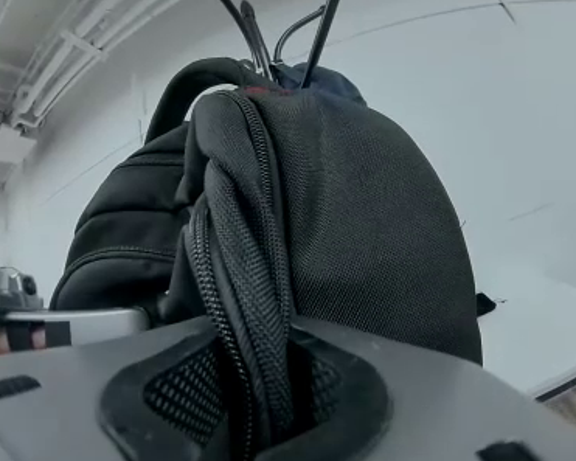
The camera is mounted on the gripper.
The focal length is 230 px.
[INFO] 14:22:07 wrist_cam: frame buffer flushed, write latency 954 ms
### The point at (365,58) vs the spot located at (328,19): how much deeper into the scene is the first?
That's about 769 mm.

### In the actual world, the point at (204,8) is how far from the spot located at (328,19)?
Estimated: 1886 mm.

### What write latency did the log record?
954 ms

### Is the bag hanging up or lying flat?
It is hanging upright.

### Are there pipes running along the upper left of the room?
Yes, there are pale pipes up near the ceiling on the left.

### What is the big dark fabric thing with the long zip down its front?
A black backpack.

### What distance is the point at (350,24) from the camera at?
Around 992 mm.

